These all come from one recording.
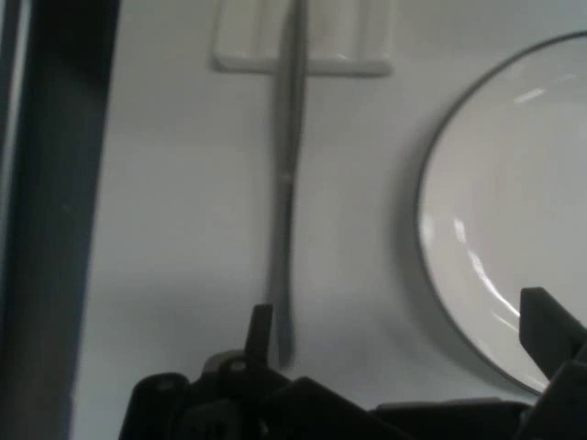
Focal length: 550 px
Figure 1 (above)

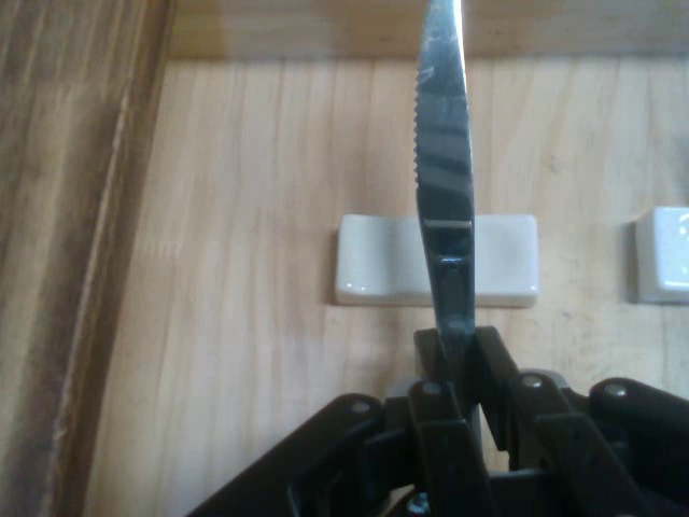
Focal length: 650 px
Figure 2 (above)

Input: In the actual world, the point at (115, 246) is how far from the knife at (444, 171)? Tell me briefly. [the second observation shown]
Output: About 8.4 cm apart.
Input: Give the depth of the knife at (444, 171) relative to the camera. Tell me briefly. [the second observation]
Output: Looks like 16.9 cm.
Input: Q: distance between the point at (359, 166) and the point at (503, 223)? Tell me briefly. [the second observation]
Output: Around 6.5 cm, point to point.
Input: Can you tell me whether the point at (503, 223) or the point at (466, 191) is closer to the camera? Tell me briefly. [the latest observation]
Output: The point at (466, 191) is in front.
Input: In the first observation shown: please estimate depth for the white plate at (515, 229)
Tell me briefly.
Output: Close to 30.0 cm.
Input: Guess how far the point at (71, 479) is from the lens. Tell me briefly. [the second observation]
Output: The camera is 14.2 cm from the point at (71, 479).
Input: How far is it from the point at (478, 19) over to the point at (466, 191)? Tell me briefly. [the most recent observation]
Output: About 11.6 cm.
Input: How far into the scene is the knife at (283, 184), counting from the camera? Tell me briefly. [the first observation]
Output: Its depth is about 33.3 cm.
